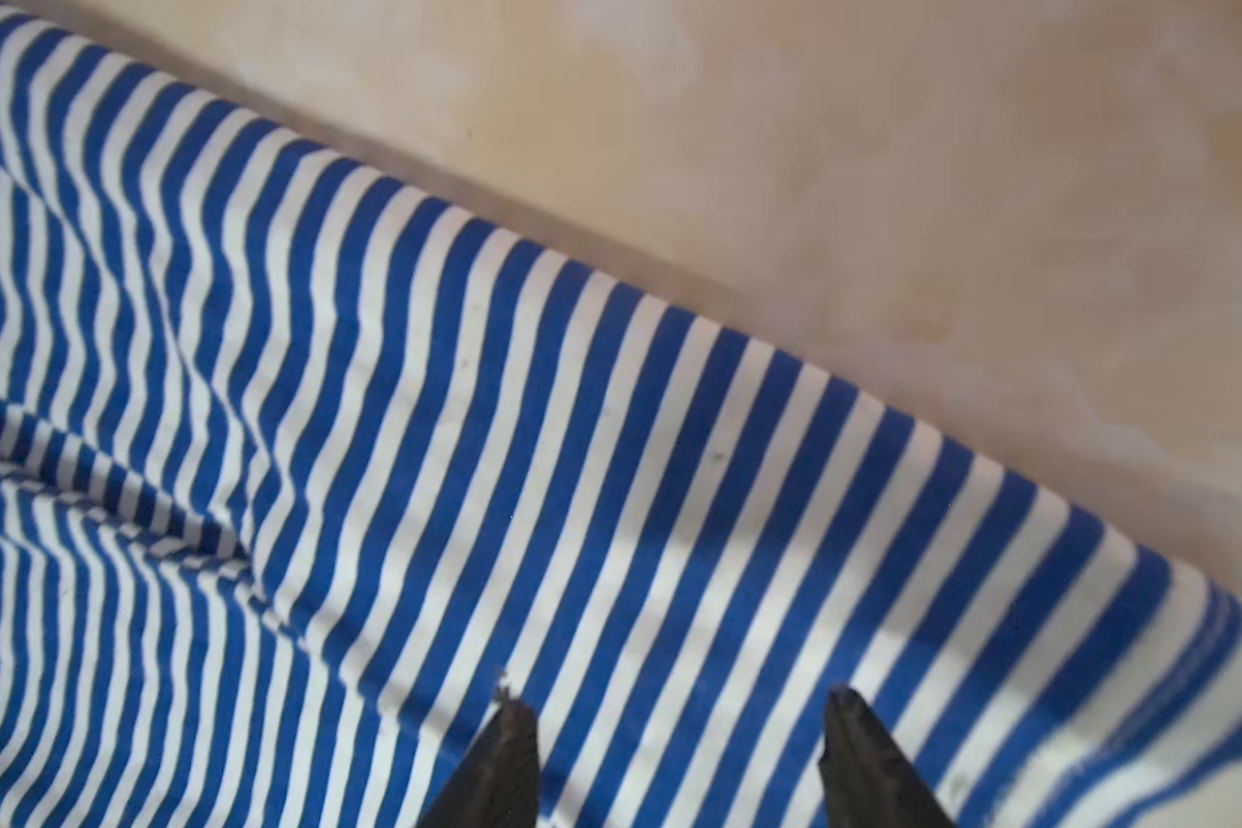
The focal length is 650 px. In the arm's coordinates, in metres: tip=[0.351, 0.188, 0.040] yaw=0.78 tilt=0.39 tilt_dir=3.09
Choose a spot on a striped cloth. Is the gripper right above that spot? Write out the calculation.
Striped cloth: at (241, 463)
Going straight down, the gripper lands at: (727, 640)
Offset right in the image ~ -0.110 m
Offset up in the image ~ 0.021 m
Image right, in the arm's axes = (cos(yaw), sin(yaw)) = (cos(0.78), sin(0.78)) = (0.711, 0.703)
Image up, in the arm's axes = (-sin(yaw), cos(yaw)) = (-0.703, 0.711)
Move = offset right * image right + offset up * image up = -0.110 * (0.711, 0.703) + 0.021 * (-0.703, 0.711) = (-0.093, -0.062) m
Goal = tip + move = (0.351, 0.188) + (-0.093, -0.062) = (0.258, 0.126) m
Distance to move = sqrt((-0.093)**2 + (-0.062)**2) = 0.112 m
Lined up (within 0.02 m)? 0.112 >= 0.02, so no
